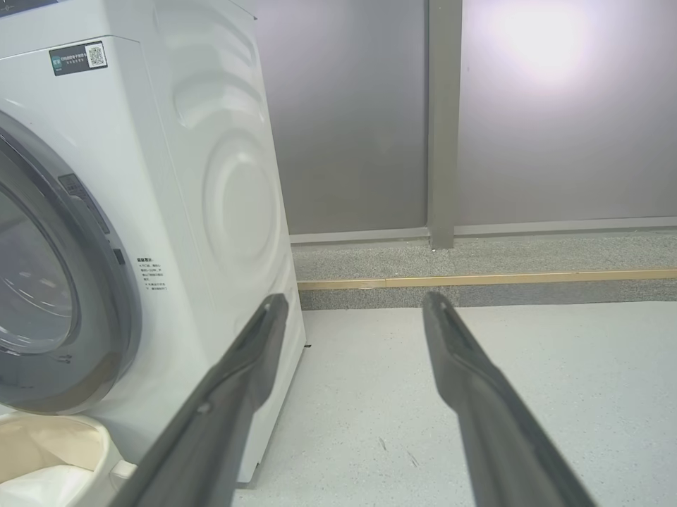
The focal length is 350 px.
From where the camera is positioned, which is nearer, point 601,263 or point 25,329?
point 25,329

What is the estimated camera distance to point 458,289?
1097 mm

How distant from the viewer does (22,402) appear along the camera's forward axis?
560mm

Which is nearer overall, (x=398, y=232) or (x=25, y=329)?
(x=25, y=329)

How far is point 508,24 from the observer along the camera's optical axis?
103.9cm

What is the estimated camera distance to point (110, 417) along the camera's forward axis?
0.59 metres

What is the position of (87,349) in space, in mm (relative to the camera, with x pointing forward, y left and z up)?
(500, 354, -136)

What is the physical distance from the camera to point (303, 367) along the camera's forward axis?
0.93 metres

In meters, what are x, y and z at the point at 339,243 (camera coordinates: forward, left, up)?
(1.381, -0.005, 0.041)

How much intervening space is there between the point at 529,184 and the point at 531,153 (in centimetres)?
11.0

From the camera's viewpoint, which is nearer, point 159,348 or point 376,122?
point 159,348

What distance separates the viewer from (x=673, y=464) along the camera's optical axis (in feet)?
1.87

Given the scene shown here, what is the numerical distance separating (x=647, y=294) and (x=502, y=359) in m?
0.58

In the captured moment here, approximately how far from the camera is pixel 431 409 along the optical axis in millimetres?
767

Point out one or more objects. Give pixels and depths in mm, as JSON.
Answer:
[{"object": "grey wall", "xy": [576, 140], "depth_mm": 1151}]

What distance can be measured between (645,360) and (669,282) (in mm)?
369

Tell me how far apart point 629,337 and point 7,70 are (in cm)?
134.0

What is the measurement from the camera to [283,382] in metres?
0.80
